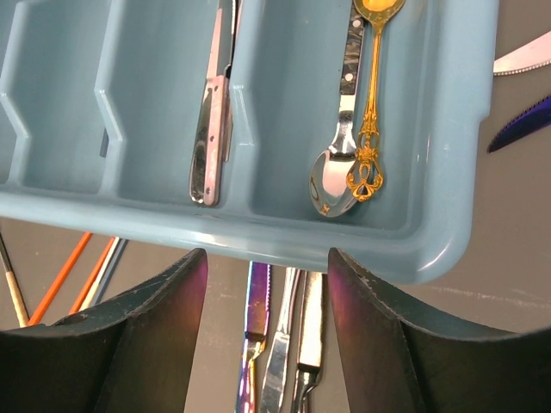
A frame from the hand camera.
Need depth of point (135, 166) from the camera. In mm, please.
286 mm
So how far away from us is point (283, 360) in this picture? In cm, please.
26.0 cm
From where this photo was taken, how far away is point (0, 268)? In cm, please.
38.8 cm
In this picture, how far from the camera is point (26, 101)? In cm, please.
31.5 cm
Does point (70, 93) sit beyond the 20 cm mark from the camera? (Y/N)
Y
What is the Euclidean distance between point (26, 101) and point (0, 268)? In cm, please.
20.3 cm
